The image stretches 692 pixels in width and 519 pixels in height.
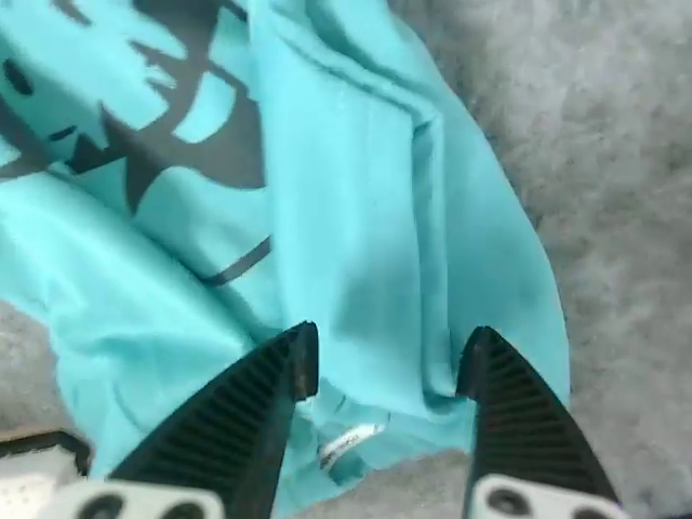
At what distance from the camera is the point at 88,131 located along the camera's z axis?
0.153 metres

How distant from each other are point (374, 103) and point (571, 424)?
0.089 m

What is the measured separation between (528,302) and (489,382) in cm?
5.8

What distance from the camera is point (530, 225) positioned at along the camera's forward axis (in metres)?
0.146

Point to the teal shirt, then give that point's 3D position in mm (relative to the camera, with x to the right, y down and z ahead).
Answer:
[357, 216], at (5, -11, 141)

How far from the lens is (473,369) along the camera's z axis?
0.376 ft

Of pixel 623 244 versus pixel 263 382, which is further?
pixel 623 244

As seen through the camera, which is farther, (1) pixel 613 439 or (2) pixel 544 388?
(1) pixel 613 439

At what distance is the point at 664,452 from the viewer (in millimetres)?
198

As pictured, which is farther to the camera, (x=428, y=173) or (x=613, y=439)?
(x=613, y=439)

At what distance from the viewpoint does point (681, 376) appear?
0.178 m

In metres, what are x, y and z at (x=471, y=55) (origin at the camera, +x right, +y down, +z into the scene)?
(0.035, -0.053, 0.131)

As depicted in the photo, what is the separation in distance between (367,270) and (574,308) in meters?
0.078

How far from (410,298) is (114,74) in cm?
10.7

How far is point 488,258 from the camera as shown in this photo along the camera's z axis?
0.150m

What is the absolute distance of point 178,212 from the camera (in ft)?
0.533

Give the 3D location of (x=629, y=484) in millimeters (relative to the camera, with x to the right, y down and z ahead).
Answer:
(123, 98, 209)

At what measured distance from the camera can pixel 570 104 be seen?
13.5cm
